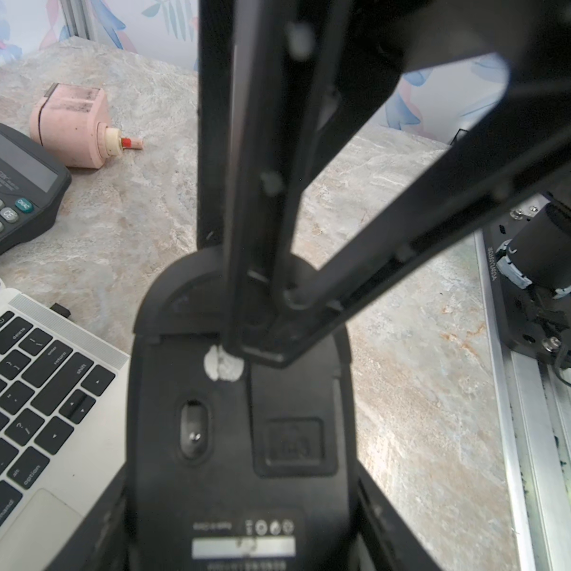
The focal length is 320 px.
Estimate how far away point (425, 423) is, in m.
0.23
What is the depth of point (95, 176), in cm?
36.2
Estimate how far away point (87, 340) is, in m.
0.24
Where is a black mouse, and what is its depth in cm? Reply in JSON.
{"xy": [239, 445], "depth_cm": 7.0}
